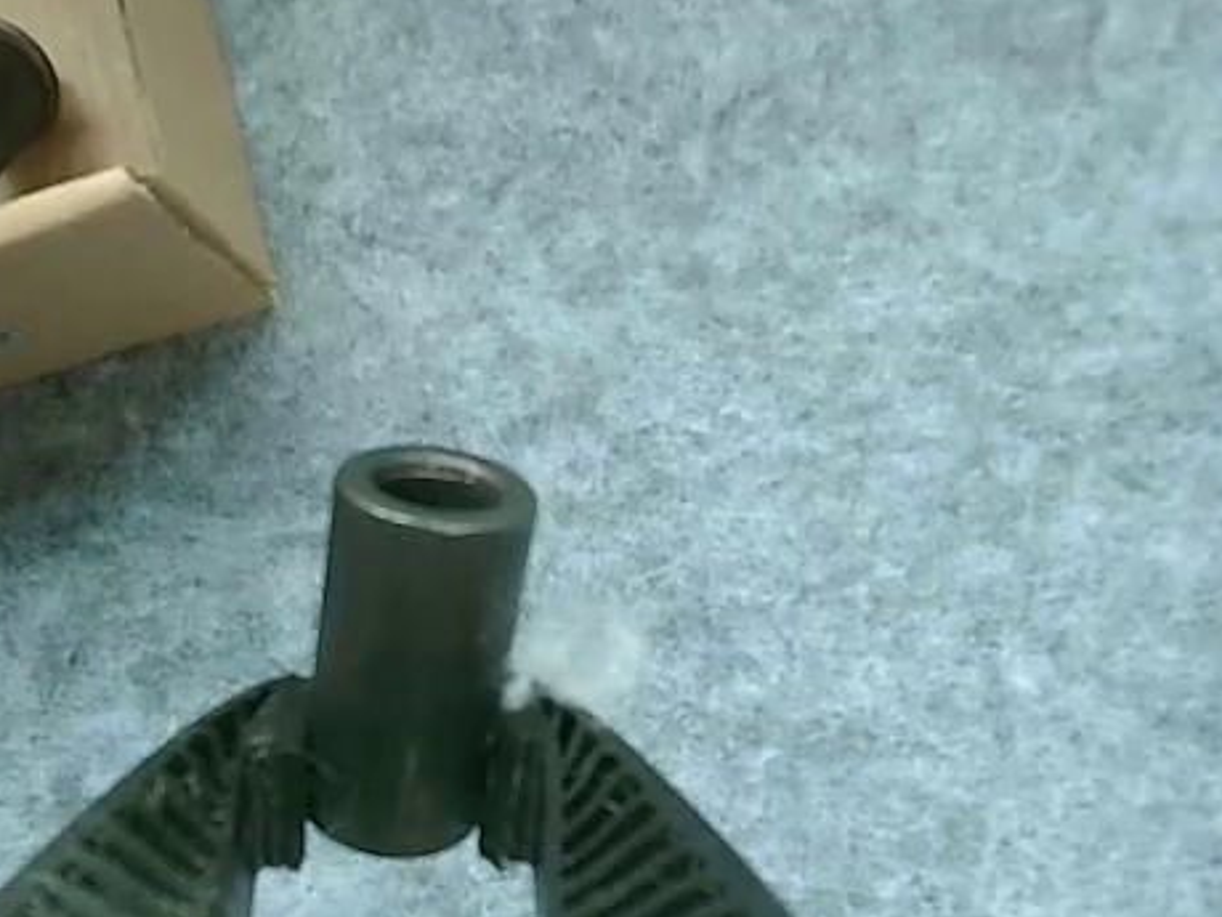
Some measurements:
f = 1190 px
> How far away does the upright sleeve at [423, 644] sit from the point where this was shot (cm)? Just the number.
11.1
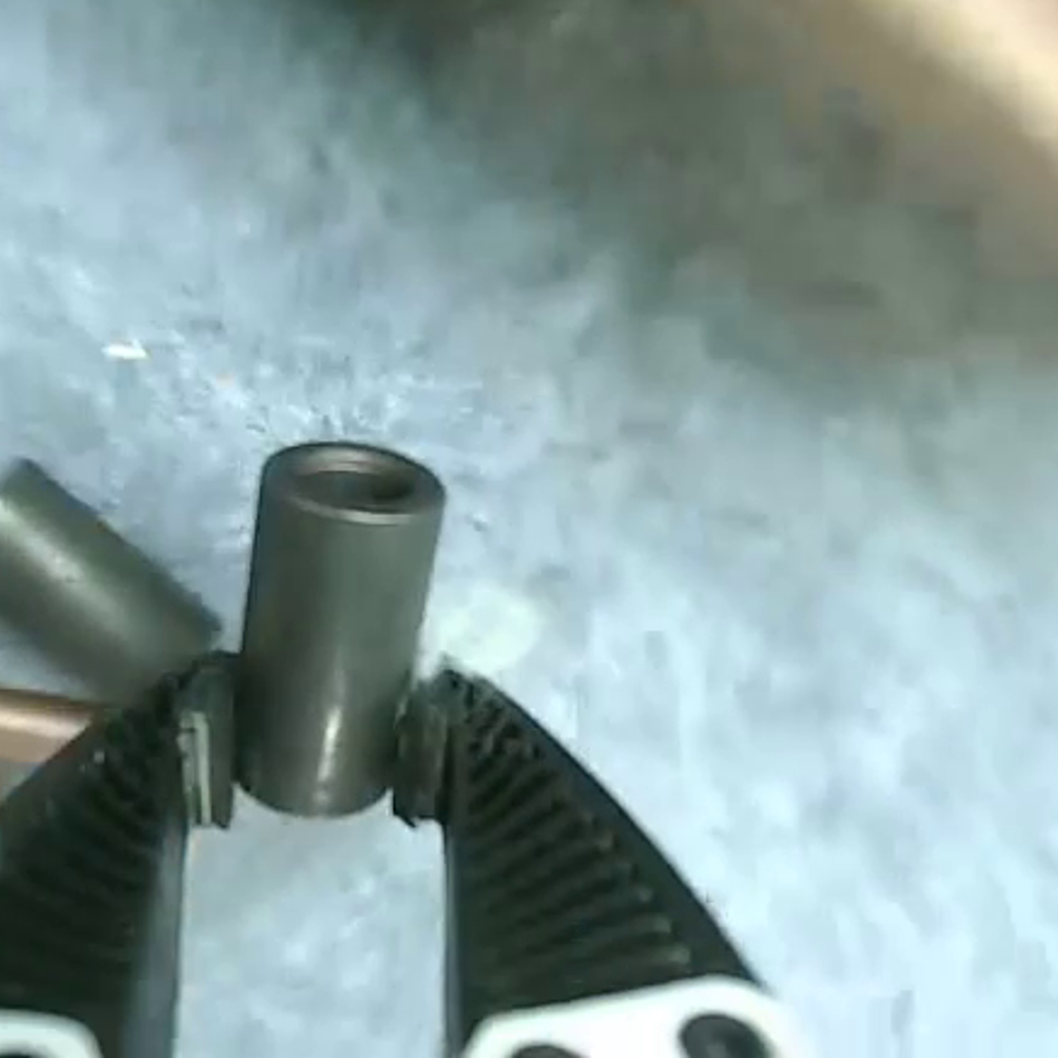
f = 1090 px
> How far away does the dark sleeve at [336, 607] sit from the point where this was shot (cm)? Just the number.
10.4
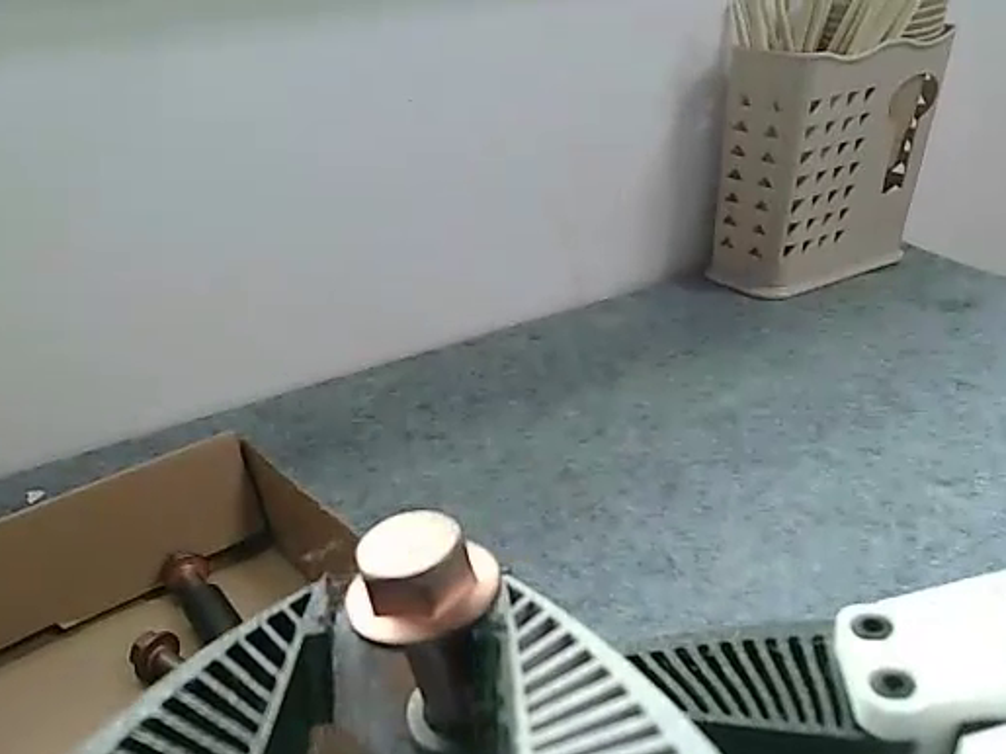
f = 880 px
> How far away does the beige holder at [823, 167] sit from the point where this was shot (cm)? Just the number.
57.9
